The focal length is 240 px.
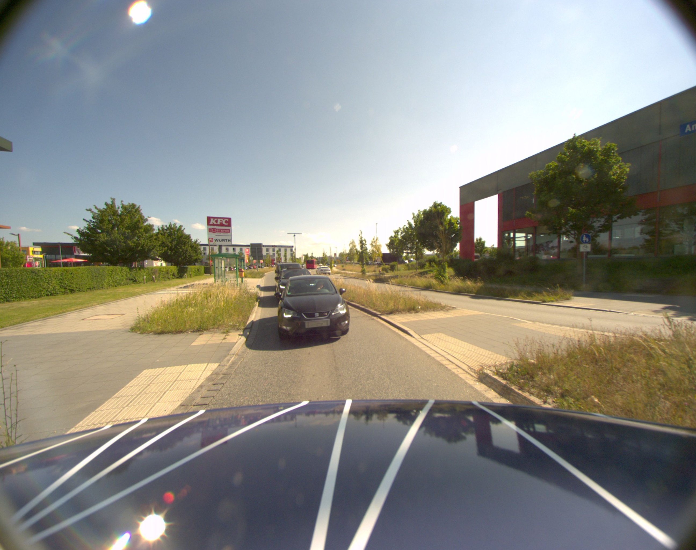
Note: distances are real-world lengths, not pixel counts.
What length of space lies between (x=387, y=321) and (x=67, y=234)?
24.2 m

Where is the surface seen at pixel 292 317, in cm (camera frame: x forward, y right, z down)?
(522, -122, 85)

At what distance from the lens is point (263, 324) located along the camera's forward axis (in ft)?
26.3

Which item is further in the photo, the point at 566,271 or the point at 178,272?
the point at 178,272

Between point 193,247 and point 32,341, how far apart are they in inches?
1039

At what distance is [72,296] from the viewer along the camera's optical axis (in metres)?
12.7

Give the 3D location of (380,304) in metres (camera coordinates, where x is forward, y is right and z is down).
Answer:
(8.12, 1.04, 0.88)

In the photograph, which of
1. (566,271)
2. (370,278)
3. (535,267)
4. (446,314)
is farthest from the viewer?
(370,278)

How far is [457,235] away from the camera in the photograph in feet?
87.4

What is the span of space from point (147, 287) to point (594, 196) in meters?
29.4

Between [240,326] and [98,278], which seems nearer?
[240,326]

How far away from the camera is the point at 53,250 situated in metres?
53.5

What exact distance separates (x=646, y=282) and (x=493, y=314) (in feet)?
35.6

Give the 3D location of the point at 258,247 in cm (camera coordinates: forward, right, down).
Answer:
(5103, -1892, -628)

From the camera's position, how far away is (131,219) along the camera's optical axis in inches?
774

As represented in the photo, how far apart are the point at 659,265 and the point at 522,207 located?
488 inches

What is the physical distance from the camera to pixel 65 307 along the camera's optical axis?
9.73 meters

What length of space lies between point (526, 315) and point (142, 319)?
12.8 m

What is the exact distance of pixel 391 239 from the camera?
3659 centimetres

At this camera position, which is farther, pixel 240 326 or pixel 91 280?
pixel 91 280

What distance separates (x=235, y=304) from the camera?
9535mm

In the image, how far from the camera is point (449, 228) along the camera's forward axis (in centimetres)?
2682

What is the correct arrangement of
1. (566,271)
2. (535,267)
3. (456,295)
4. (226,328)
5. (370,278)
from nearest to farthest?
(226,328)
(456,295)
(566,271)
(535,267)
(370,278)
